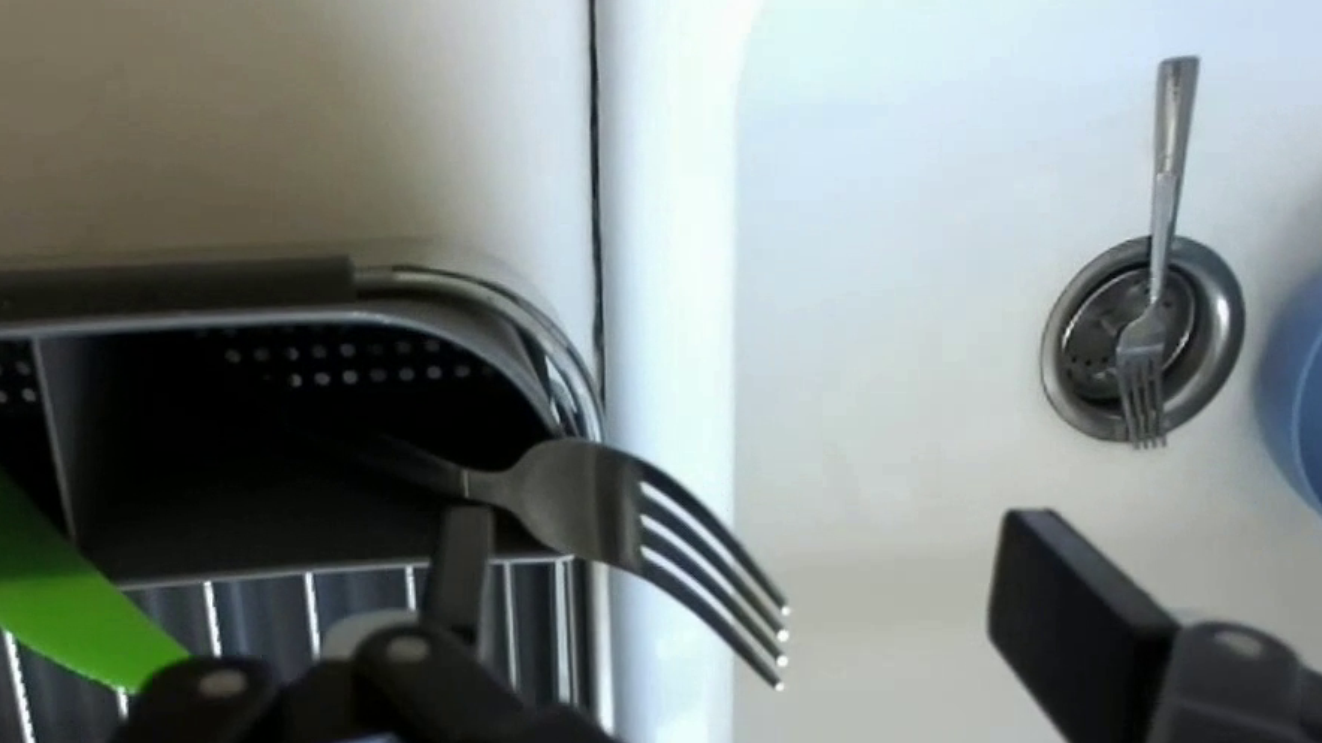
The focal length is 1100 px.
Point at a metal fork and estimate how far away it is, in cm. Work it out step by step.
Position in the image: (1143, 335)
Edge pixels: (1135, 447), (1170, 59)
Size in the image = √((1170 − 1135)² + (447 − 59)²) = 390 px
True size ≈ 19.9 cm
Distance from the camera = focal length × true size / size in the image = 1100 × 19.9 / 390 = 56.1 cm
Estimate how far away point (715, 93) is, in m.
0.34
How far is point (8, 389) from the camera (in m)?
0.29
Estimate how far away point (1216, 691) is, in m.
0.11
